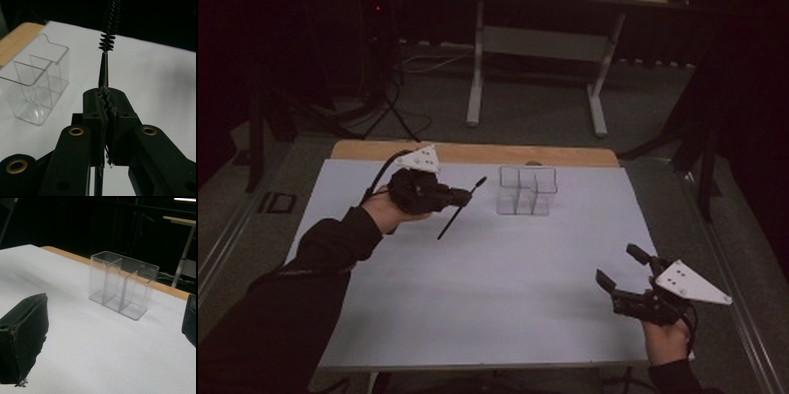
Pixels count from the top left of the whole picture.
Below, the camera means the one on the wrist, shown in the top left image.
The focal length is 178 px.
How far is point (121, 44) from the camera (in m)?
0.505
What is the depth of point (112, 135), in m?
0.082
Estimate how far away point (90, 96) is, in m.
0.101
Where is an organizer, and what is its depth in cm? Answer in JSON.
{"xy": [35, 87], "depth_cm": 24.9}
